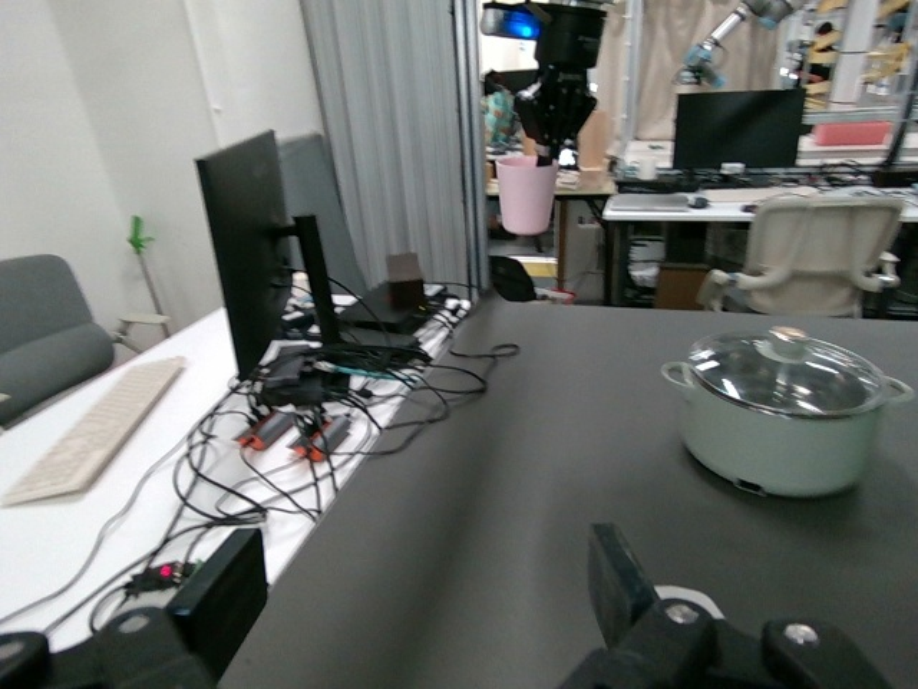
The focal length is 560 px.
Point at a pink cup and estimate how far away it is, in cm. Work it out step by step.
Location: (537, 183)
Opposite edges: (527, 157), (527, 234)
Size in the image = 234 − 157 = 77 px
True size ≈ 9.7 cm
Distance from the camera = focal length × true size / size in the image = 560 × 9.7 / 77 = 70.5 cm
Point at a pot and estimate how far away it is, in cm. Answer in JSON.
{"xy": [782, 409], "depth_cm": 66.8}
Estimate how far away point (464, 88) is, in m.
1.235
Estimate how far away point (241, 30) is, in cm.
205.0
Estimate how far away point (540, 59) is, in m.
0.610
